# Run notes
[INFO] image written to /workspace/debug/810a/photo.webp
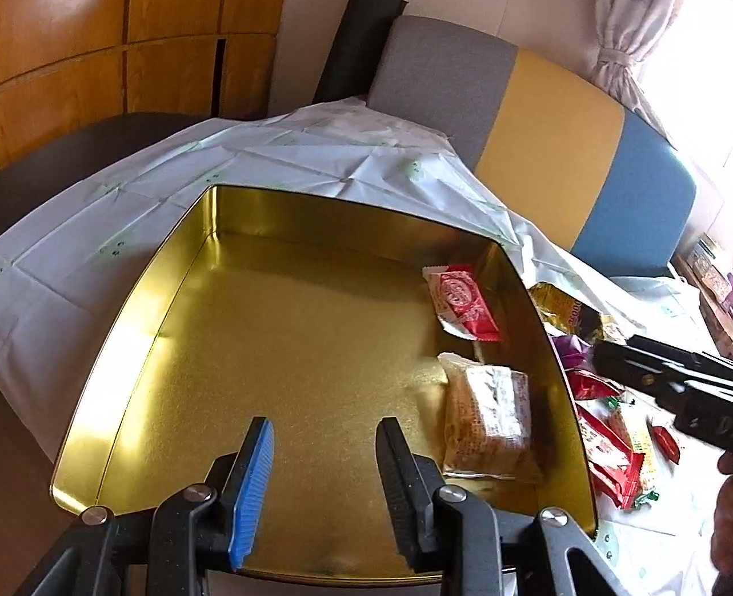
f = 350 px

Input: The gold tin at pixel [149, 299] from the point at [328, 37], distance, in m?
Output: ~1.37 m
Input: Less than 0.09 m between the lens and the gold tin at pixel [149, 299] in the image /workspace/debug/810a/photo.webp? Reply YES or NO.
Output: NO
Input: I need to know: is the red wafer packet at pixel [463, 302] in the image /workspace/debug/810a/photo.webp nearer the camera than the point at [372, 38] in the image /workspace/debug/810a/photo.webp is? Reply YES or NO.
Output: YES
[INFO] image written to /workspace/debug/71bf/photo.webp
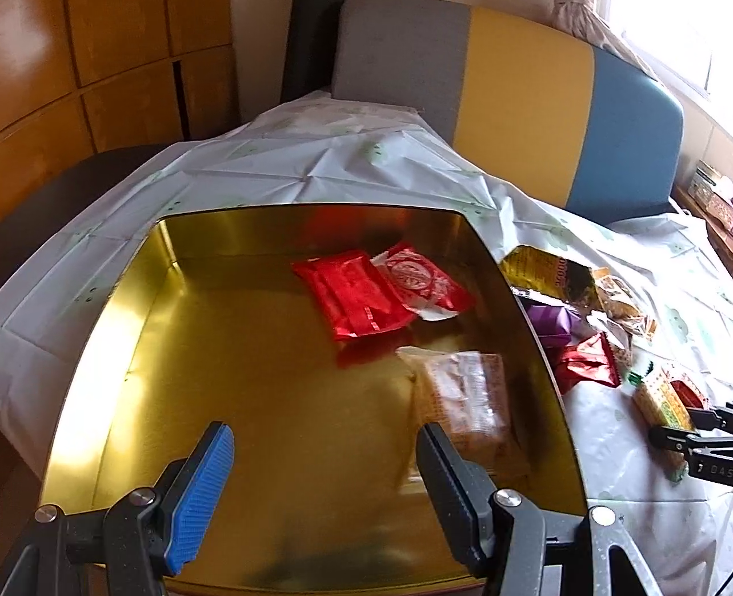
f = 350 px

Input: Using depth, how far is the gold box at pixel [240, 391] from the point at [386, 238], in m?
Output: Looks like 0.18 m.
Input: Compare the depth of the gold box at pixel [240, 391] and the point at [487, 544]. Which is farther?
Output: The gold box at pixel [240, 391] is farther.
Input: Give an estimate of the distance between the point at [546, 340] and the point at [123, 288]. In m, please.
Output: Around 0.31 m, point to point.
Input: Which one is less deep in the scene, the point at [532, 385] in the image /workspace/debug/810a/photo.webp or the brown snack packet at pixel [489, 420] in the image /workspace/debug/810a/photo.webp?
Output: The brown snack packet at pixel [489, 420] in the image /workspace/debug/810a/photo.webp is closest.
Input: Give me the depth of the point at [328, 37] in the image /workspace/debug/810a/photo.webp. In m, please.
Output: Looks like 1.09 m.
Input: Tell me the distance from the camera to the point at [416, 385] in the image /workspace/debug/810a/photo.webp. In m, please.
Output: 0.24 m or so.
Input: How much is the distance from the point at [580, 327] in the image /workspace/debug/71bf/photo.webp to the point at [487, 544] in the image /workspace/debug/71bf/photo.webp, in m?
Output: Roughly 0.27 m in a straight line.
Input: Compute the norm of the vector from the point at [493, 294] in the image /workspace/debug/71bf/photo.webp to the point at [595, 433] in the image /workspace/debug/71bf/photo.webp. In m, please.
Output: Roughly 0.13 m.
